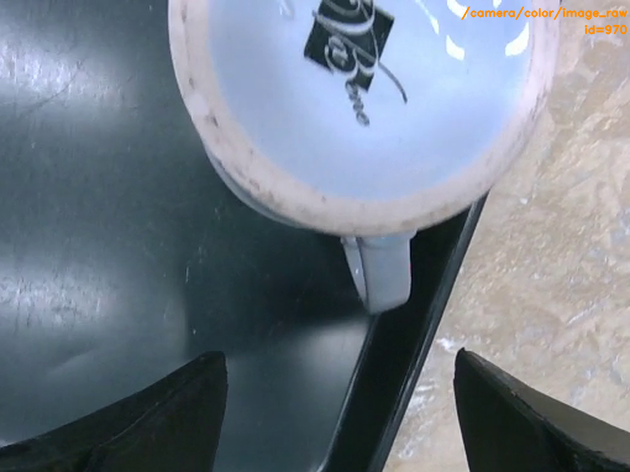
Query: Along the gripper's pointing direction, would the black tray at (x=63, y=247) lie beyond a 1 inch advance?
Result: yes
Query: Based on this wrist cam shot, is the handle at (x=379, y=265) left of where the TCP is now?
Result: no
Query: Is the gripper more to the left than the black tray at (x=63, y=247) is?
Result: no
